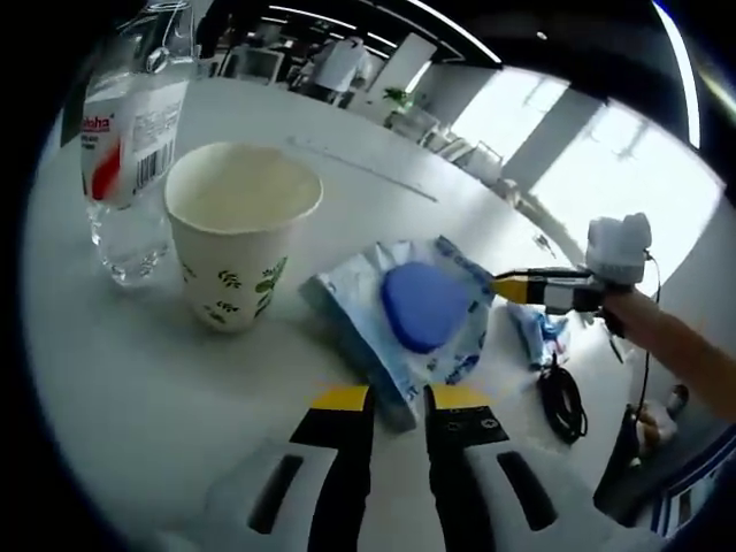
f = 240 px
Input: From where the camera stands, is the spot at [215, 262] or the spot at [311, 307] closer?
Output: the spot at [215, 262]
Input: camera to the spot at [547, 259] distance pls
Output: 80.8 cm
Input: I want to know how far the spot at [358, 109] is from the camera.
Output: 233.4 cm
Input: Say the depth of the spot at [401, 214].
Output: 32.3 cm
Input: I need to know: is the spot at [332, 228] nearer the camera than the spot at [367, 274] is? Yes or no?
Output: no
Input: Give the 3D distance separating the spot at [367, 274] and the spot at [311, 307].
Output: 5.2 cm
Input: The spot at [215, 262] and the spot at [332, 228]: distance?
Output: 16.5 cm
